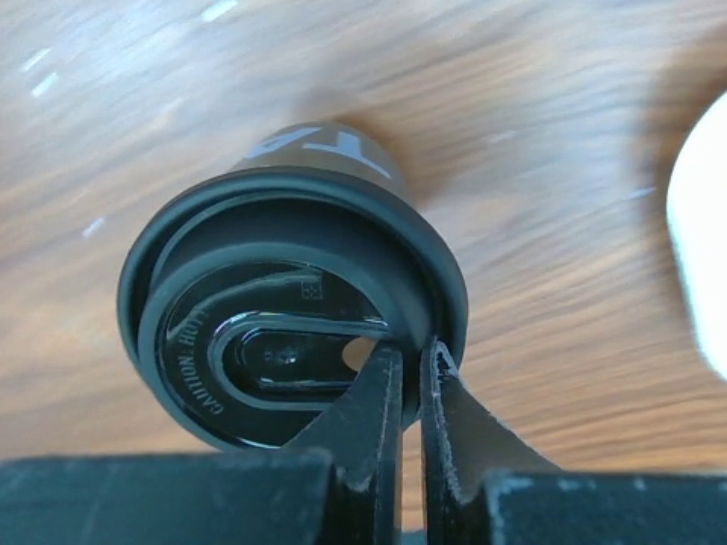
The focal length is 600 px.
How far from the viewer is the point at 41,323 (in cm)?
31.6

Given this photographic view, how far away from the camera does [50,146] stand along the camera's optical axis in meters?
0.275

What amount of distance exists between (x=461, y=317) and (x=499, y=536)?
11.8 cm

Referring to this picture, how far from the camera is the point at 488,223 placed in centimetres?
25.8

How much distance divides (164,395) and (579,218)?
18.2 cm

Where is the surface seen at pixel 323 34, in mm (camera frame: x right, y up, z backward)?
(-15, 94, -237)

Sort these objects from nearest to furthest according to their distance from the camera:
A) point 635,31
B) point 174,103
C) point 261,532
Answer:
1. point 261,532
2. point 635,31
3. point 174,103

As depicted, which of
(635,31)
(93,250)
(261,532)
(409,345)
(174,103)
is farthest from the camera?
(93,250)

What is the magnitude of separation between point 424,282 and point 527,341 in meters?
0.153

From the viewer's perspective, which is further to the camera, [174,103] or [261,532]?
[174,103]

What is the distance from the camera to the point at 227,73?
0.250 meters

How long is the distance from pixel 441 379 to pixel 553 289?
0.170m

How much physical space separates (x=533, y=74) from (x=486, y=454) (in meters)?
0.191

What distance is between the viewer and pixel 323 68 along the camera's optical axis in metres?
0.243

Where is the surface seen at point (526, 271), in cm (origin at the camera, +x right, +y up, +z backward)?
(7.4, 0.0, -26.5)

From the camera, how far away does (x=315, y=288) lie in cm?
13.8

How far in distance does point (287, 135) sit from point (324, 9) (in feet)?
0.180

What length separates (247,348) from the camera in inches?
5.90

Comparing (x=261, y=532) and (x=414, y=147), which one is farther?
(x=414, y=147)

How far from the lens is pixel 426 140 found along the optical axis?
0.248 metres

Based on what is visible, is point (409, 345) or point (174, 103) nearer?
point (409, 345)

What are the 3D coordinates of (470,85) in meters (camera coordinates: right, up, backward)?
(0.043, 0.075, -0.236)

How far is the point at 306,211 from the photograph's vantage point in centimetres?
13.6
